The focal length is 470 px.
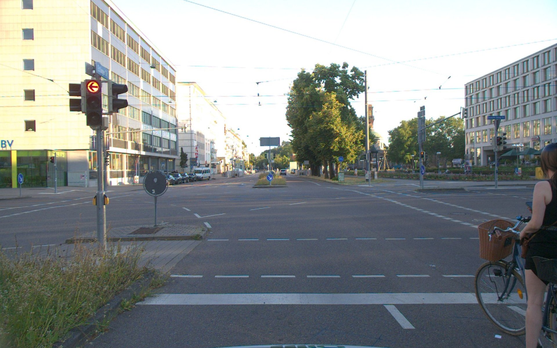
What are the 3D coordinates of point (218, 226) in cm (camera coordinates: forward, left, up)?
(1352, 186, -151)

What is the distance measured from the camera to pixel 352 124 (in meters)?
62.0

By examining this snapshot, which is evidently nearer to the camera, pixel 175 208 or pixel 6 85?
pixel 175 208

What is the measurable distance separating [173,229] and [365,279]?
6555 millimetres

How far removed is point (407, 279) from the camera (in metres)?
6.87

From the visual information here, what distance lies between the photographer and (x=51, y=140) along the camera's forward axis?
53527 mm

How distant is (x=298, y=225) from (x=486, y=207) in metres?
8.86

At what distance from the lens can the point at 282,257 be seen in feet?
28.6

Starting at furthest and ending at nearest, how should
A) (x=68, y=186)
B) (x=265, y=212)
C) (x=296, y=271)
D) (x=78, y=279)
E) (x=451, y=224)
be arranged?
1. (x=68, y=186)
2. (x=265, y=212)
3. (x=451, y=224)
4. (x=296, y=271)
5. (x=78, y=279)

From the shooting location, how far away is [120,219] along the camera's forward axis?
1614 cm

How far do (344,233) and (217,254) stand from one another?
13.5ft

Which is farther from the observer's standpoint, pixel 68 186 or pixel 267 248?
pixel 68 186

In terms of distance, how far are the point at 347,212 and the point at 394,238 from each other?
6281mm

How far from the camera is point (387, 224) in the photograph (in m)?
13.7

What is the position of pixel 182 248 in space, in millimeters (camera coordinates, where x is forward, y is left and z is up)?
(9524, 2055, -1499)

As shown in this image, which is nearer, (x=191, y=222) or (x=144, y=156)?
(x=191, y=222)

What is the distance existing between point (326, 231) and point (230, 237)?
262 centimetres

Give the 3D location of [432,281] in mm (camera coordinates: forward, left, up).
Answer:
(6715, -2145, -1509)

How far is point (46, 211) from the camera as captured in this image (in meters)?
20.2

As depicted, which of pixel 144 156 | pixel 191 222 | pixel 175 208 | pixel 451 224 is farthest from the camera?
pixel 144 156

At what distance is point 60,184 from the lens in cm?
5192

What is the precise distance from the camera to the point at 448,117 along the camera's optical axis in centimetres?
3846

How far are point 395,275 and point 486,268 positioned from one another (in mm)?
2468
